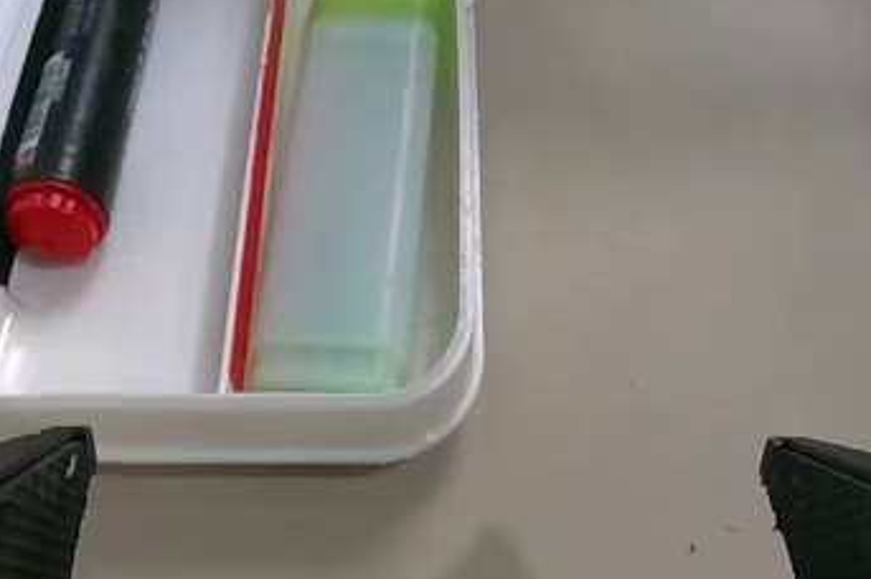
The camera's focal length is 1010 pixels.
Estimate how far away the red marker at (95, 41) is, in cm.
20.0
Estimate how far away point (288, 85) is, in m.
0.20
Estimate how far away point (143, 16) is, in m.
0.20
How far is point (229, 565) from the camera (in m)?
0.15
